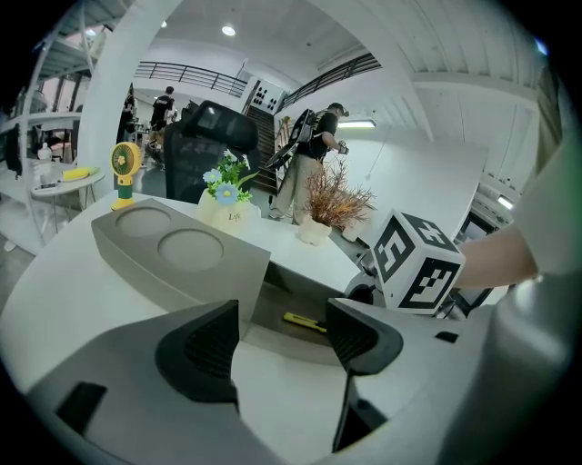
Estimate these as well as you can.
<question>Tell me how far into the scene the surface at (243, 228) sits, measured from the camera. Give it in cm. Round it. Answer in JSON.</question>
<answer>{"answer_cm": 36}</answer>
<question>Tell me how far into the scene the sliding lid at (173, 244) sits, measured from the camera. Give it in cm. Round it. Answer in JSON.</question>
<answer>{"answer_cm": 14}</answer>
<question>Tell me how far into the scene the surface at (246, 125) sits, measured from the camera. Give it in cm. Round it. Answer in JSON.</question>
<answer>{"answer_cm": 57}</answer>
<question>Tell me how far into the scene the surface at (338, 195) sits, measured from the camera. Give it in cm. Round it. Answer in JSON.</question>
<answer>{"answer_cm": 35}</answer>
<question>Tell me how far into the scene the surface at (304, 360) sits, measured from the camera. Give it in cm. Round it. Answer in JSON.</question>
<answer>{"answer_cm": 14}</answer>
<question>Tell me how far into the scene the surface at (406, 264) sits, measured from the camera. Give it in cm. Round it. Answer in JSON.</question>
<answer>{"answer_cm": 9}</answer>
